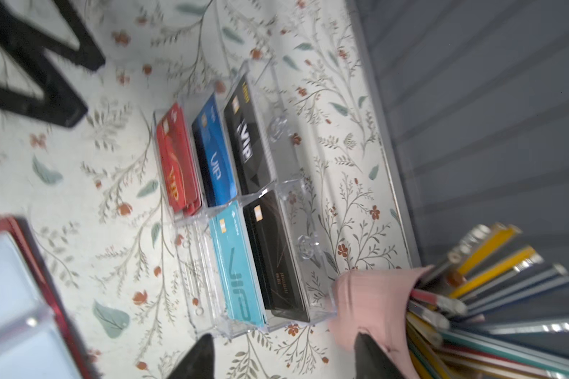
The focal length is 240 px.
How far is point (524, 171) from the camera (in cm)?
25.8
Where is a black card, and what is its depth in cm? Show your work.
Pixel: (240, 115)
Edges: (235, 89), (258, 191)
Size in the image = √((258 − 235)² + (191 − 89)²) = 105 px
Physical size ≈ 8.4 cm
Distance = focal length × physical size / size in the image = 240 × 8.4 / 105 = 19.2 cm
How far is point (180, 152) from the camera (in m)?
0.21
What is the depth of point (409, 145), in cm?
38.2
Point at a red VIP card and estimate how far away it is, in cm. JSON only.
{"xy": [178, 165], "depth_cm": 21.6}
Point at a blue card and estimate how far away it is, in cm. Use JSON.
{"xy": [236, 266], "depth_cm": 19.7}
